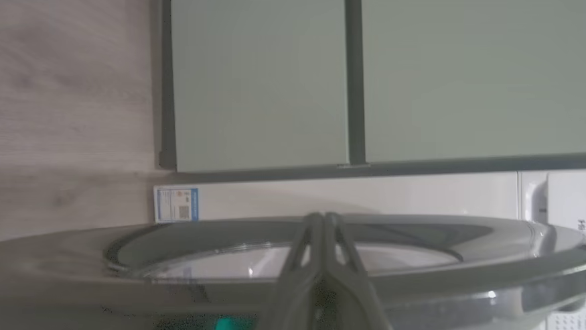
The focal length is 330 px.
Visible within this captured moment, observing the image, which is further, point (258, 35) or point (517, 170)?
point (258, 35)

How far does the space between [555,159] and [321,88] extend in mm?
392

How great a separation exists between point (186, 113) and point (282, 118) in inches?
8.01

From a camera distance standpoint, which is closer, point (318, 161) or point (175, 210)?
point (318, 161)

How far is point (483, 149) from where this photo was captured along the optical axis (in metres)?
0.48

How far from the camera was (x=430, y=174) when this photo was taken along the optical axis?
521 millimetres

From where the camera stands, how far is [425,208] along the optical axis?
501 millimetres

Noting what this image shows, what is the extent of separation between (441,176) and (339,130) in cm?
18.3

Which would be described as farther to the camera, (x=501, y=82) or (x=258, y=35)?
(x=258, y=35)

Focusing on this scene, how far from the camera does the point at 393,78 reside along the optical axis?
529 millimetres

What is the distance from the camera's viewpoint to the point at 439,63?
50.7 cm

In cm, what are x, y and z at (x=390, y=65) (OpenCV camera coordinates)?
(15.6, -15.9, 53.2)

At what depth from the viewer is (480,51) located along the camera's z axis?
48.7 cm

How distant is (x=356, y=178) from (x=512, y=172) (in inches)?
9.68

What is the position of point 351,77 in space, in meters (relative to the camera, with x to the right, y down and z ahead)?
(0.098, -0.143, 0.552)

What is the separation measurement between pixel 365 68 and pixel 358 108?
0.07 metres

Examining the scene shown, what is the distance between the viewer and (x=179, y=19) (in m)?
0.68

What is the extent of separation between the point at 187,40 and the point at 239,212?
341 millimetres

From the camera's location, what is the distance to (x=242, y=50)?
626 mm

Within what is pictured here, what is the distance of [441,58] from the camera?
506 mm

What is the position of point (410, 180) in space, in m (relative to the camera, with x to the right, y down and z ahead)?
(0.188, 0.023, 0.509)
